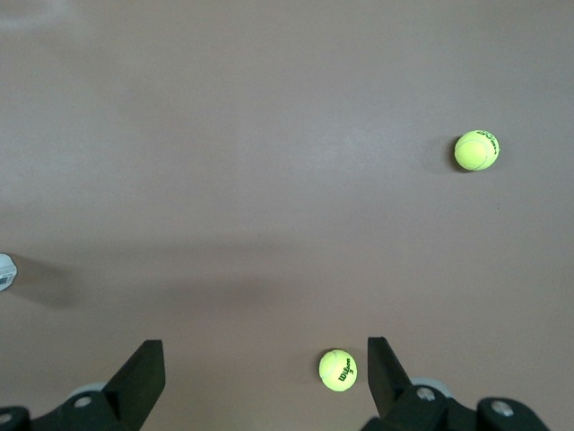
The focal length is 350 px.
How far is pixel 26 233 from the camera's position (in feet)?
2.151

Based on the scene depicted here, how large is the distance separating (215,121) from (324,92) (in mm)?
200

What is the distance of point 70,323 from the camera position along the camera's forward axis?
2.198 ft

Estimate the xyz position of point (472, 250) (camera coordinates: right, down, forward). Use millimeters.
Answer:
(334, 60, 629)

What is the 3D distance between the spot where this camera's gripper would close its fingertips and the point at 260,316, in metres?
0.510

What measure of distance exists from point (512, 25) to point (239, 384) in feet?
2.673

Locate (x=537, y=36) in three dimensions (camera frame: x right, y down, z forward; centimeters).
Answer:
(42.7, -31.0, 59.1)

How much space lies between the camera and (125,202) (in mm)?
644

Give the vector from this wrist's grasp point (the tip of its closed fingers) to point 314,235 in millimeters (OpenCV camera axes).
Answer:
(57, -25, 473)

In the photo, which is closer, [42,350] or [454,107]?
[454,107]

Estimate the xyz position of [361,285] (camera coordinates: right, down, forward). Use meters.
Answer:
(0.135, 0.128, 0.643)

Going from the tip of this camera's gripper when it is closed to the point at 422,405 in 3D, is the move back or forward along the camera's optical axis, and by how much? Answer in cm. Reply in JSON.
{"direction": "back", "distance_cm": 6.4}

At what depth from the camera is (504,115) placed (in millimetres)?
605

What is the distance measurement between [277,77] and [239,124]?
4.16 inches

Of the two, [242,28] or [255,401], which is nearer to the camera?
[242,28]

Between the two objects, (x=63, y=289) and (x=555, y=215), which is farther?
(x=63, y=289)

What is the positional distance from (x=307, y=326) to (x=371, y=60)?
1.623 ft

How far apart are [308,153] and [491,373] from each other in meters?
0.538

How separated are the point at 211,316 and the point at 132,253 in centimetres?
19.1

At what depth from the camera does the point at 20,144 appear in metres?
0.640

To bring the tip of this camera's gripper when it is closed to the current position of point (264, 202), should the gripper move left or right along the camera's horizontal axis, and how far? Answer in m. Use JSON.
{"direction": "left", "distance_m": 0.035}

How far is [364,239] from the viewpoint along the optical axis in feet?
2.082

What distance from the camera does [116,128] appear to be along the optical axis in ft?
2.071

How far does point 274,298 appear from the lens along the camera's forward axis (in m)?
0.651

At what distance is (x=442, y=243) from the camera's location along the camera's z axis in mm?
630
